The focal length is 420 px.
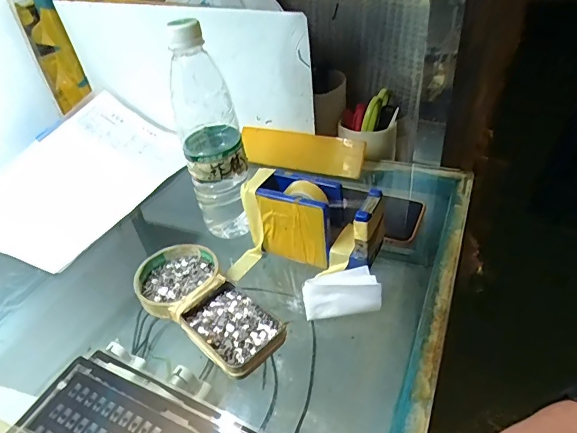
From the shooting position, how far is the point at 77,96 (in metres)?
0.744

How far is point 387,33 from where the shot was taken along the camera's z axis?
1.986 ft

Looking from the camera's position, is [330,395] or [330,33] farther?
[330,33]

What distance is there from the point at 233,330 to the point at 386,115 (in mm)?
418

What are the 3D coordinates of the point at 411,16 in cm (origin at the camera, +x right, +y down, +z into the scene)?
(16.2, -26.2, 55.2)

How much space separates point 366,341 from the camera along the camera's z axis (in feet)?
1.808

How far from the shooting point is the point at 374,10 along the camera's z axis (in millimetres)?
600

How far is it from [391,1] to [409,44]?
64 millimetres

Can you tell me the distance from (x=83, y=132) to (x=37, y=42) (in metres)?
0.176

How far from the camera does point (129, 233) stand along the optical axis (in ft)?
2.981

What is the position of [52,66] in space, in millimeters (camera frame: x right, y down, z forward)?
(-401, -255, 717)

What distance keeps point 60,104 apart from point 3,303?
34.8 centimetres

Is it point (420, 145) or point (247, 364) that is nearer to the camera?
point (247, 364)

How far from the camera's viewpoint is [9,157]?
610 millimetres

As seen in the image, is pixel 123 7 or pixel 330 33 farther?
pixel 330 33

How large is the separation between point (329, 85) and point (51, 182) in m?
0.466

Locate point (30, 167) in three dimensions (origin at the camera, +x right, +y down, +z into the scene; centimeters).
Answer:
(-38.4, -7.2, 62.4)

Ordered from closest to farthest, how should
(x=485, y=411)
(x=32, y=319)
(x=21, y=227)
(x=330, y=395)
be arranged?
1. (x=330, y=395)
2. (x=21, y=227)
3. (x=32, y=319)
4. (x=485, y=411)

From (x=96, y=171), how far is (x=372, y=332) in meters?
0.477

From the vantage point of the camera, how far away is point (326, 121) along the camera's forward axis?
60.5 cm

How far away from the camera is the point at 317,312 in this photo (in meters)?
0.381

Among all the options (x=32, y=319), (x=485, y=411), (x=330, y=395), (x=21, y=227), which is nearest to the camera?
(x=330, y=395)

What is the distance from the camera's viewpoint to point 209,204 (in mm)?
460
